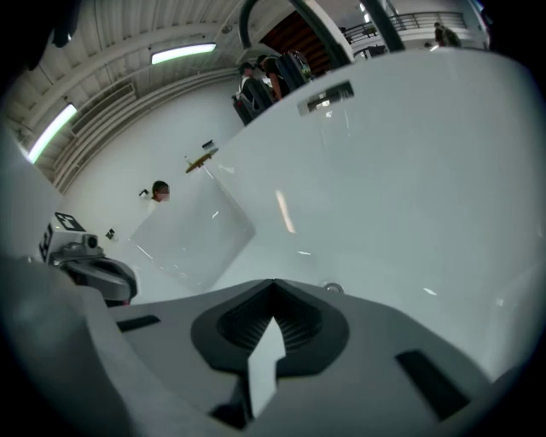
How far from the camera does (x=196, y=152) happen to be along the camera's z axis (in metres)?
2.233

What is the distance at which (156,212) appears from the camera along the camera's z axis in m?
0.478

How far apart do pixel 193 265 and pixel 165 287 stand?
202 mm

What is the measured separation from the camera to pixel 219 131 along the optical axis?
2.434 m

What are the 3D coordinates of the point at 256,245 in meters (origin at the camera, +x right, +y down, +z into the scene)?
(-0.092, 0.142, 0.603)

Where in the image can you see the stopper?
(333, 288)

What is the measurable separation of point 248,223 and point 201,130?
9.053 feet

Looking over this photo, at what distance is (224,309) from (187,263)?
2.197ft

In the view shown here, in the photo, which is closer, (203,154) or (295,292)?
(295,292)

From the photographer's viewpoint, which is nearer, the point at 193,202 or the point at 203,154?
the point at 193,202

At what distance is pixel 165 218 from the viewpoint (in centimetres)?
50.3

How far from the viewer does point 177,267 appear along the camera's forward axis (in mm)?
525

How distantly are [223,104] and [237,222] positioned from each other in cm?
324.4

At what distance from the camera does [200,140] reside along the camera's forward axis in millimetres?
2235

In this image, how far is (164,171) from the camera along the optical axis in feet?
6.232

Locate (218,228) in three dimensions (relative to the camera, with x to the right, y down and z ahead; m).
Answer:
(-0.295, 0.066, 0.636)

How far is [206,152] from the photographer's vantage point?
92.56 inches

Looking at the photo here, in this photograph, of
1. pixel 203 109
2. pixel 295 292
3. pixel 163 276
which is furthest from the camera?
pixel 203 109
